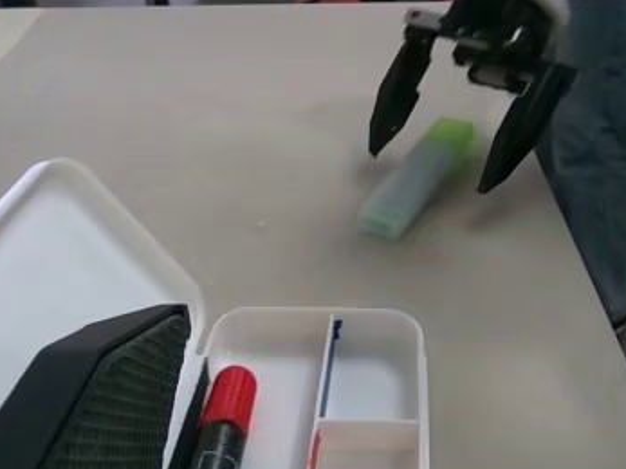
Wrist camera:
### Out of the point at <390, 240> and the point at <58, 374>, which one is the farther away?
The farther one is the point at <390, 240>.

### What's the 3D distance the point at <390, 240> to the point at <437, 285>? Round it.
Around 4 cm.

### Depth of the point at <493, 235> from the viewer? Round it.
About 36 cm.

